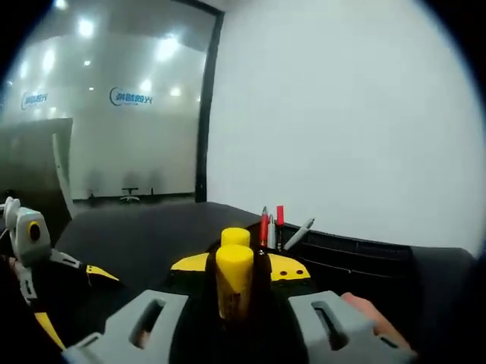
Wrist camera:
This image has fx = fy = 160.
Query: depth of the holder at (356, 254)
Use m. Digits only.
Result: 0.120
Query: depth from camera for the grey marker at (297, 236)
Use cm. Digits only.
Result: 18.7
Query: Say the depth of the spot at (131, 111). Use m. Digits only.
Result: 0.599
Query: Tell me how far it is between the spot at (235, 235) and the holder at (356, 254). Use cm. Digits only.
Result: 13.0
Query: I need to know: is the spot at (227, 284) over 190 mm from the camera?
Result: no
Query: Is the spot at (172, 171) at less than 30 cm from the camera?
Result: no
